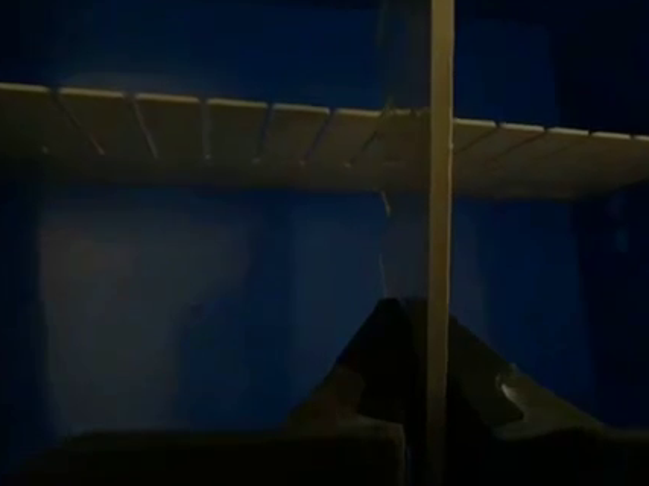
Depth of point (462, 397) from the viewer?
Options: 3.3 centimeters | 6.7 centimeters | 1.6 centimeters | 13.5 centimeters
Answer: 6.7 centimeters
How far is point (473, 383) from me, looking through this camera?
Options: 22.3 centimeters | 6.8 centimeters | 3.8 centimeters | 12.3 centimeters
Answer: 6.8 centimeters
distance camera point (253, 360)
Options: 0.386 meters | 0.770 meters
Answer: 0.386 meters
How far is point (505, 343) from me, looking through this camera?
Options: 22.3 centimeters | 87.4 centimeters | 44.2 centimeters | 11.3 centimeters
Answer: 44.2 centimeters
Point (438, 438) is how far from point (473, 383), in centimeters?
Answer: 1.1 centimeters.
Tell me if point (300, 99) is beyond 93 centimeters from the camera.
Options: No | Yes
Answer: No
